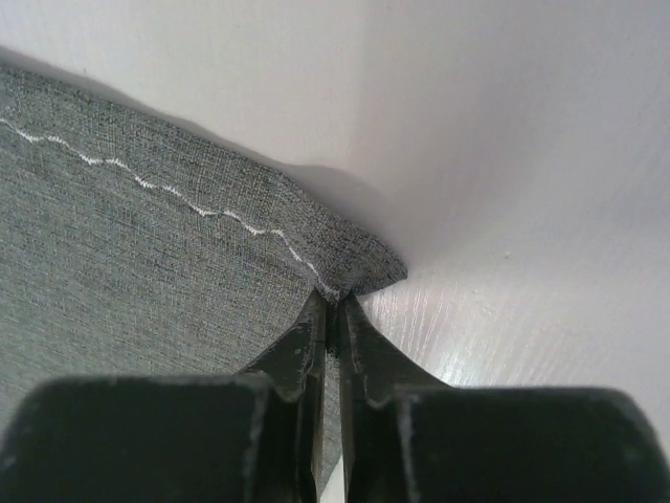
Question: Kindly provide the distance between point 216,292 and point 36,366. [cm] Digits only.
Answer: 15.0

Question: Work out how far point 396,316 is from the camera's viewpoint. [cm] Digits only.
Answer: 15.1

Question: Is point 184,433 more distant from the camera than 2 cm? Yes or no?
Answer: Yes

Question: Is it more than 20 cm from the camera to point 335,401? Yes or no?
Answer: No

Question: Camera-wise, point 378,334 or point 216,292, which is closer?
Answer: point 378,334

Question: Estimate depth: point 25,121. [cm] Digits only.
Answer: 14.1

